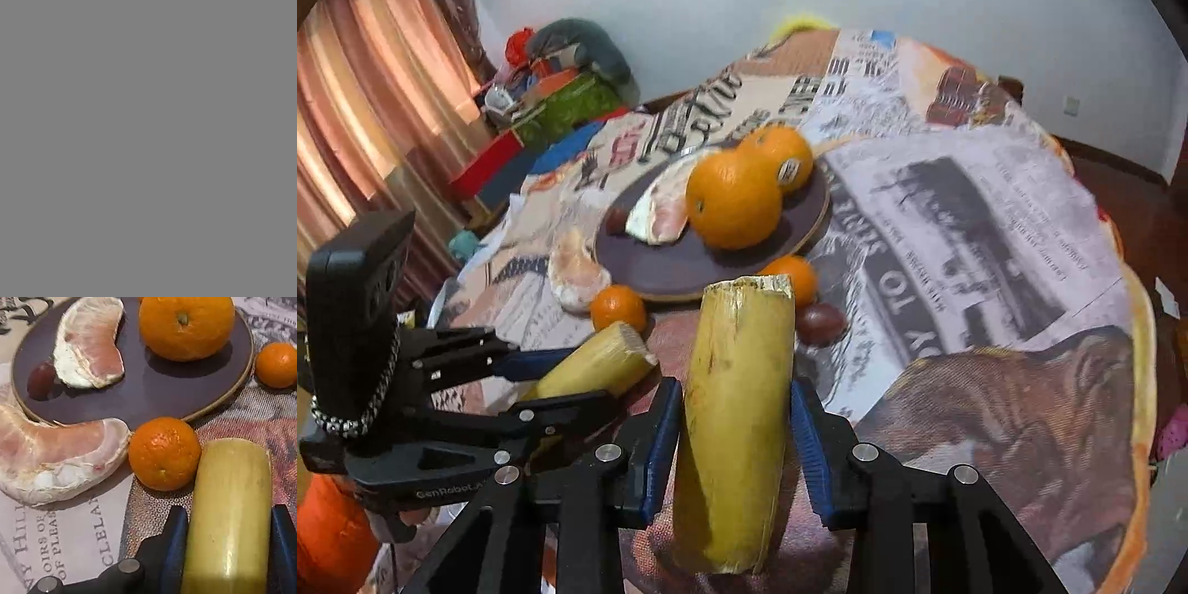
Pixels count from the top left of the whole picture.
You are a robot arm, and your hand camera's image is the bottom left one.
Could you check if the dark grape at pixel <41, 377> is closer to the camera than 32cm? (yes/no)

Yes.

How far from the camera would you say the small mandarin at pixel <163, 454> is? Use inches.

5.0in or so.

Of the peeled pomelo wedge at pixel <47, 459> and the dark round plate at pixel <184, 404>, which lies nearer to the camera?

The peeled pomelo wedge, it seems.

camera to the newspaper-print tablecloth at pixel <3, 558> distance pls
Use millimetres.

134mm or so.

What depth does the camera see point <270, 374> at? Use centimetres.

The camera is 16.8cm from point <270, 374>.

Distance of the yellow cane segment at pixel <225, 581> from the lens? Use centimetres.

Somewhere near 8.7cm.

